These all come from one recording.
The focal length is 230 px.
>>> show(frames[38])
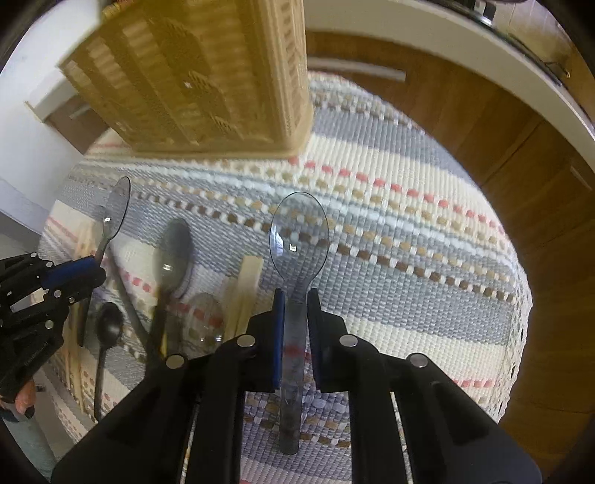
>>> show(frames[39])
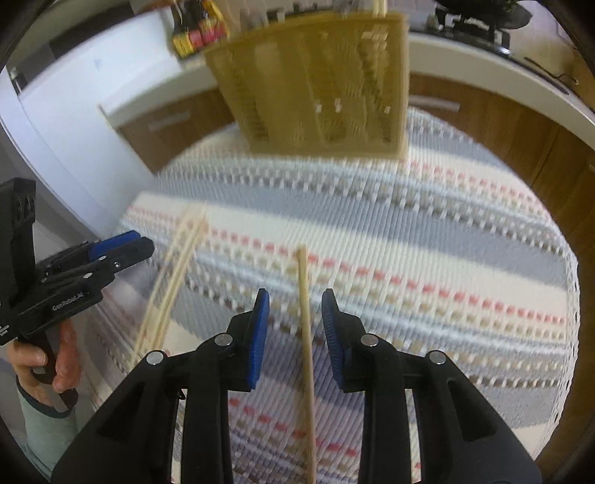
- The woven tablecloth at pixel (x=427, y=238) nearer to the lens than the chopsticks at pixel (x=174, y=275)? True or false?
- true
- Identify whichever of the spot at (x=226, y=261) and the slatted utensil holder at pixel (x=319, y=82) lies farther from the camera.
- the spot at (x=226, y=261)
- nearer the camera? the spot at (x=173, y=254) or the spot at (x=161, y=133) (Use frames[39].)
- the spot at (x=173, y=254)
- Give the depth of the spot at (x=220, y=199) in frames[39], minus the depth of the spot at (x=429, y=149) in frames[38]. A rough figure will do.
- 0.08 m
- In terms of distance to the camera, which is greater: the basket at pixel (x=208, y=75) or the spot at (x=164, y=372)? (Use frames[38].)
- the basket at pixel (x=208, y=75)
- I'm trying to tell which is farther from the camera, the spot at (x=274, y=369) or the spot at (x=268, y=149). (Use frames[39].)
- the spot at (x=268, y=149)
